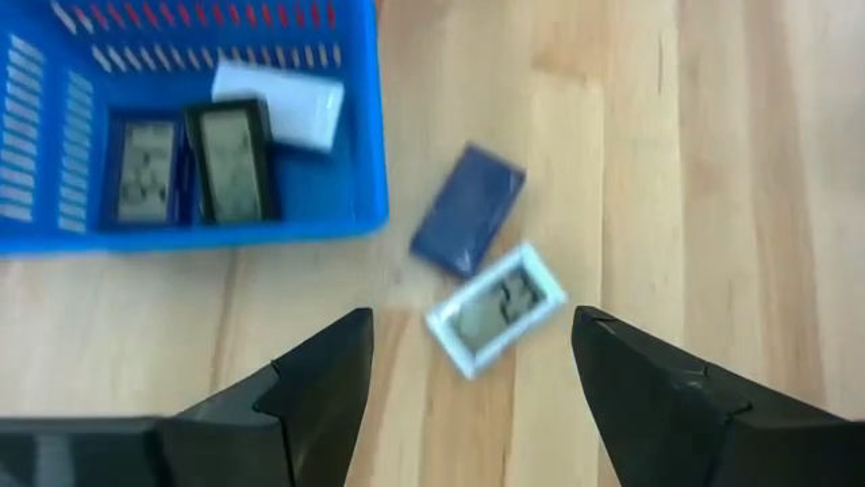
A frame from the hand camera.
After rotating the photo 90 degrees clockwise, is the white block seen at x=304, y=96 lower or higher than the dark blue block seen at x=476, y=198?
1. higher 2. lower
1. higher
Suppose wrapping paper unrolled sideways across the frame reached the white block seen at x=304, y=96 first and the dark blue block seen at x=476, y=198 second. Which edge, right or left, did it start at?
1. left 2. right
1. left
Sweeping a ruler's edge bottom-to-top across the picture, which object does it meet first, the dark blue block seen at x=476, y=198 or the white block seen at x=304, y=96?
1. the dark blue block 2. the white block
1. the dark blue block
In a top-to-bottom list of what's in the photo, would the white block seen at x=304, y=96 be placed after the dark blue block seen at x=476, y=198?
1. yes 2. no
2. no
